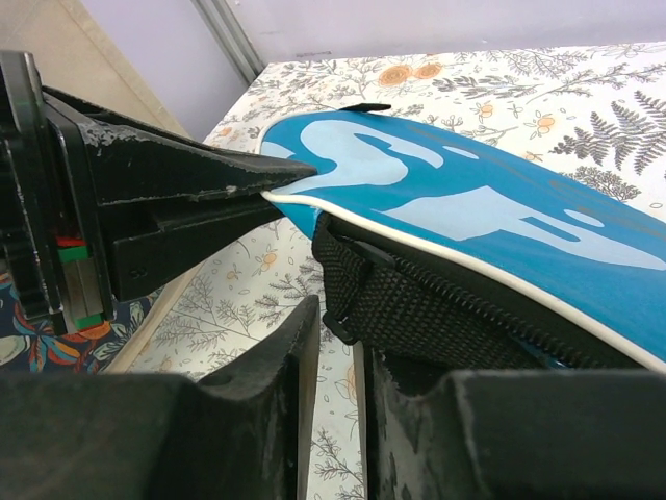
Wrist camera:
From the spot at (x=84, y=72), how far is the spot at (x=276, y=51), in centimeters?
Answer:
approx. 37.3 centimeters
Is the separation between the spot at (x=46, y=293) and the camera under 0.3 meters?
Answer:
yep
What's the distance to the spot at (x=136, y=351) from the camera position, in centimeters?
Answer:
approx. 37.2 centimeters
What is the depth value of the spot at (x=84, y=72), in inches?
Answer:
approx. 11.6 inches
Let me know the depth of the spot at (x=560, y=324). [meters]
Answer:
approx. 0.093 meters
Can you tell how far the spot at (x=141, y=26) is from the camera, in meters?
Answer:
approx. 0.515 meters
